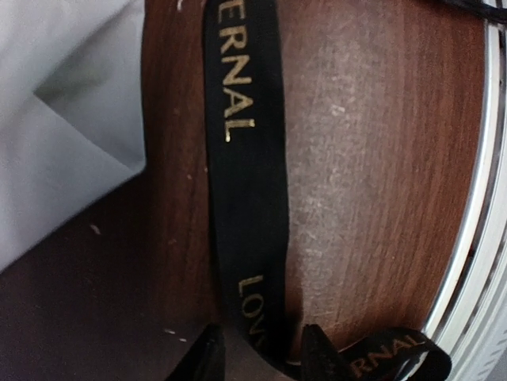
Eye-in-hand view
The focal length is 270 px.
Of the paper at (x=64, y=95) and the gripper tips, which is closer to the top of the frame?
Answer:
the paper at (x=64, y=95)
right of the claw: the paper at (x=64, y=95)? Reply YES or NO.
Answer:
NO
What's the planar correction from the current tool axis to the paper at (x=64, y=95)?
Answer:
left: 70 mm, then up: 90 mm
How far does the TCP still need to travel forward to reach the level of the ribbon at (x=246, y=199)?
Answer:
16 mm
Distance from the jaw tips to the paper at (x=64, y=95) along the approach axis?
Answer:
17 mm
